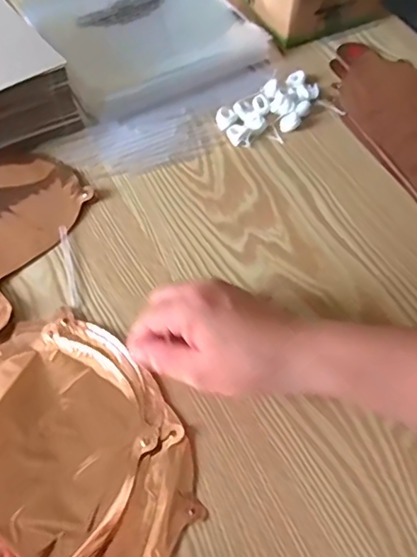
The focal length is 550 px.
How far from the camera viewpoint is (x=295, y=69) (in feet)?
2.007

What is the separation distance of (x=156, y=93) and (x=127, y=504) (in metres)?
0.392

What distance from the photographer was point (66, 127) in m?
0.540

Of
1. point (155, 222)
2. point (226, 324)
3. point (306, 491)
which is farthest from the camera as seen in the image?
point (155, 222)

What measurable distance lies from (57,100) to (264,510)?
39.5 cm

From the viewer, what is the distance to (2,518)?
0.352 m

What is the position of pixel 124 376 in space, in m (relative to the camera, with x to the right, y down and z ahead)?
(-0.061, 0.072, 0.404)

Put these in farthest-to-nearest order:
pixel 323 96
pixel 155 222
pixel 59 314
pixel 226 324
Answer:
pixel 323 96, pixel 155 222, pixel 59 314, pixel 226 324

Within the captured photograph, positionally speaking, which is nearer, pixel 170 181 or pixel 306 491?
pixel 306 491

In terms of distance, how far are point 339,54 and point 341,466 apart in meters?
0.452

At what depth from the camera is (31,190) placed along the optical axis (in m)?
0.502

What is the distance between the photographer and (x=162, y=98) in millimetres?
560

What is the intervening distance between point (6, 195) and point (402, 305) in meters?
0.359

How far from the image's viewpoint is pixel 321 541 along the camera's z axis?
0.356m

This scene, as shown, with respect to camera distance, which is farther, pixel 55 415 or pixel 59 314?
pixel 59 314

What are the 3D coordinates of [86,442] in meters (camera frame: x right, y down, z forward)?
(-0.085, 0.114, 0.383)

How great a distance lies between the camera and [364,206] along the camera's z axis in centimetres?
50.2

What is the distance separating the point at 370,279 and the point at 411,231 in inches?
2.59

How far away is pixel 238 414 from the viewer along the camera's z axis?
0.398 m

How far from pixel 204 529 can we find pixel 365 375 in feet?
0.475

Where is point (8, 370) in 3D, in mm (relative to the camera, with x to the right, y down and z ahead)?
(-148, 68, 408)

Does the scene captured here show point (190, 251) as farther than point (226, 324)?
Yes

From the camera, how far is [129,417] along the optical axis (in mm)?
390
